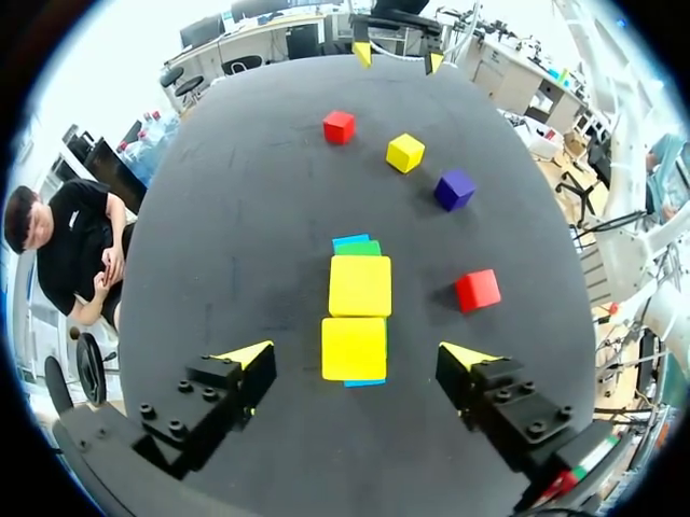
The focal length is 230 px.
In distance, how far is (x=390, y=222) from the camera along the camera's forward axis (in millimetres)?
229

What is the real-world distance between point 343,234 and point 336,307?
0.406ft

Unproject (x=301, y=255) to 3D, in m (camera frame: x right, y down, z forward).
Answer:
(-0.052, -0.007, 0.215)

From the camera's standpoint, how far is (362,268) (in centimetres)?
11.6

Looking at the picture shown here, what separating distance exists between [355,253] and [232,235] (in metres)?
0.154

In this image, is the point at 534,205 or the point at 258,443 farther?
the point at 534,205

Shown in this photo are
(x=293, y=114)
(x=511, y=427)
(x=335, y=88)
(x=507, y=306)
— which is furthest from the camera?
(x=335, y=88)

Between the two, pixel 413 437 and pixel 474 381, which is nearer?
pixel 474 381

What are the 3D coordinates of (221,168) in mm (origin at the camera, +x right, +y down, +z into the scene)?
(-188, -133, 259)

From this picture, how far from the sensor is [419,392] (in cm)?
17.2

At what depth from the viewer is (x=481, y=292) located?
17.3 centimetres

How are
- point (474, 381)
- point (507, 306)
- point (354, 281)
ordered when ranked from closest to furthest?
point (474, 381)
point (354, 281)
point (507, 306)

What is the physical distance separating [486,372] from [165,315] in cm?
29.4

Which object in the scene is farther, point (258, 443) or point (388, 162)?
point (388, 162)

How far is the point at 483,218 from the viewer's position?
9.21 inches

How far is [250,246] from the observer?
0.715ft

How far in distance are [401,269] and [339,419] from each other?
0.150 meters

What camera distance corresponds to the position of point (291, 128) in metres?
0.284

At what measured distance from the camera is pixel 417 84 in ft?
1.140

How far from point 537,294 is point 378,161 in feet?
0.830

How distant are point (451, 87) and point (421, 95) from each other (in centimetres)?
11.6

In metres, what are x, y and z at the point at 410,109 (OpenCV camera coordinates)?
(0.091, -0.257, 0.307)

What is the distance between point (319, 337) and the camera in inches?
7.44
